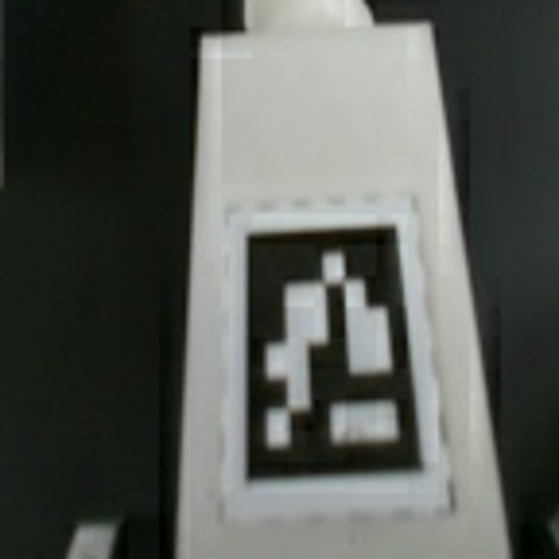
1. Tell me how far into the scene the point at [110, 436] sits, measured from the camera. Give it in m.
0.182 metres
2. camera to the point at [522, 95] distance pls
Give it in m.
0.174 metres
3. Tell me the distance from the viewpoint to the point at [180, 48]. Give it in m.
0.184 metres
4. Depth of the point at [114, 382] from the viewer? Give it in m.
0.182 metres
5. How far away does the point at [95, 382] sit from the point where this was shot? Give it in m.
0.182 metres
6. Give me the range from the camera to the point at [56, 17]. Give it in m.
0.188 metres
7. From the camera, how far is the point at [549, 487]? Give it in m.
0.170 metres
